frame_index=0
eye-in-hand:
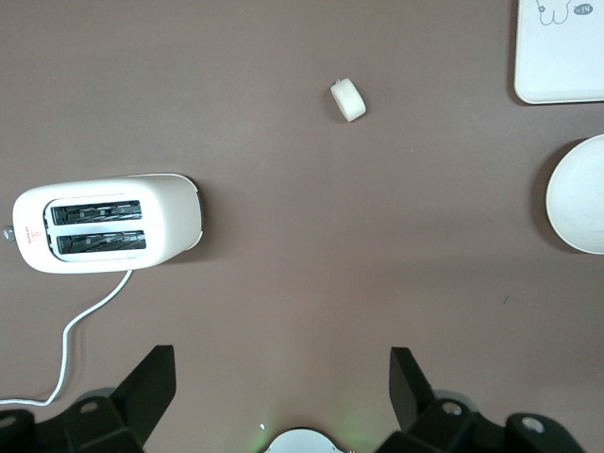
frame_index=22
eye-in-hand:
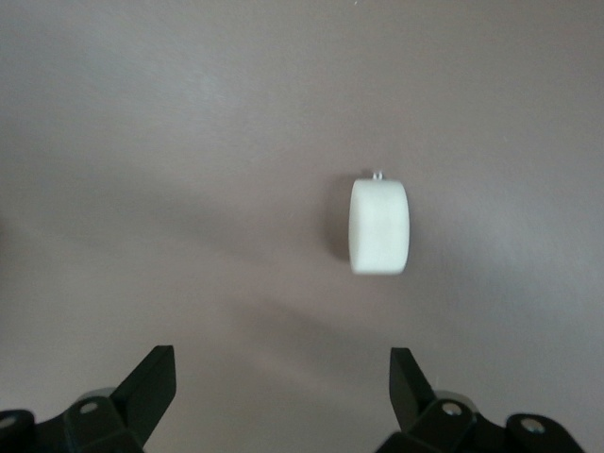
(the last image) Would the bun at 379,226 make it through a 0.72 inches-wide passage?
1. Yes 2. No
2
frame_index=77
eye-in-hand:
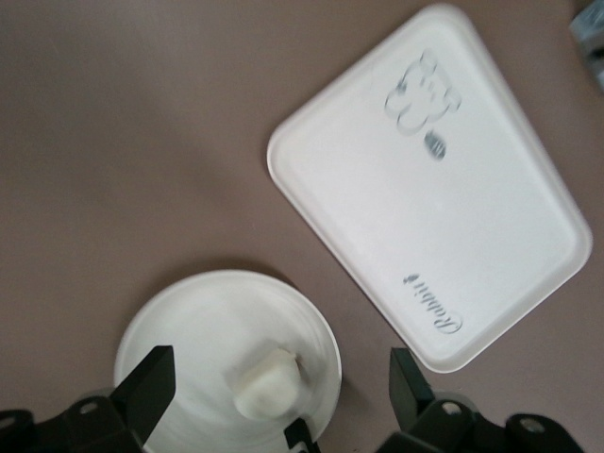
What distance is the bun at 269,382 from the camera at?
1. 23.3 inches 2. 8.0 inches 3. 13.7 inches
3
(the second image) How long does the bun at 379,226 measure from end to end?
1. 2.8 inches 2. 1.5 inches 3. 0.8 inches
1
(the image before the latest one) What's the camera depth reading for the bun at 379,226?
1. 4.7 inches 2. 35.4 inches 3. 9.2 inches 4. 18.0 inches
3
